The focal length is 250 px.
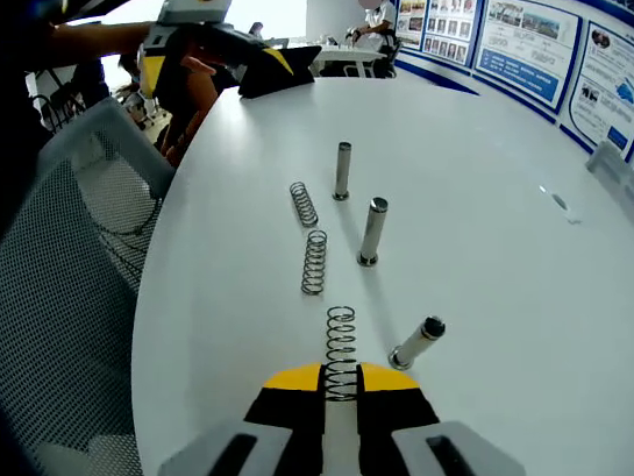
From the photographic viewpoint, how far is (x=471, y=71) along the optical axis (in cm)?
189.0

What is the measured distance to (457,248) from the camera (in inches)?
7.88

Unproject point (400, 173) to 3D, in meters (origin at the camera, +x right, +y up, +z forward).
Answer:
(0.100, 0.079, 0.279)

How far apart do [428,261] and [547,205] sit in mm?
282

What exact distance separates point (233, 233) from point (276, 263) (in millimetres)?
56

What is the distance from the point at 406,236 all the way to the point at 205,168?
0.265m

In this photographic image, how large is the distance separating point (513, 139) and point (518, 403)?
60.9 cm

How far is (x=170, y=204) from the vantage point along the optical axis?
0.823 feet

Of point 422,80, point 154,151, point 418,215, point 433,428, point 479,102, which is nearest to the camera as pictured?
point 433,428

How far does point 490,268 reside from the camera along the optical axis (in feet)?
0.602

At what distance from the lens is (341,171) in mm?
221

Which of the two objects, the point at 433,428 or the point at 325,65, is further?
the point at 325,65

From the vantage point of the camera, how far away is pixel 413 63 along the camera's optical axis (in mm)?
2888

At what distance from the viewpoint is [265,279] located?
0.601 feet

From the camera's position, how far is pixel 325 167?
11.28 inches

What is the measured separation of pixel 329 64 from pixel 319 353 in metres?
2.705

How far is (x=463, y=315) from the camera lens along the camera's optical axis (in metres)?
0.156

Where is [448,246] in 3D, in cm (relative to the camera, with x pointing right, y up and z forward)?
(12.0, -0.7, 20.2)

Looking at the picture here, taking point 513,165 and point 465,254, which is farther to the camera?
point 513,165

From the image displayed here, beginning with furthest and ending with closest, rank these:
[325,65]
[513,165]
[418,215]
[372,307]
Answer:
[325,65] > [513,165] > [418,215] > [372,307]

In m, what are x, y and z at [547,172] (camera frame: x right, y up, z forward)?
(0.481, 0.150, 0.335)

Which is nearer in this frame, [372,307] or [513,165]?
[372,307]

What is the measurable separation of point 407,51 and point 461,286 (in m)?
4.302
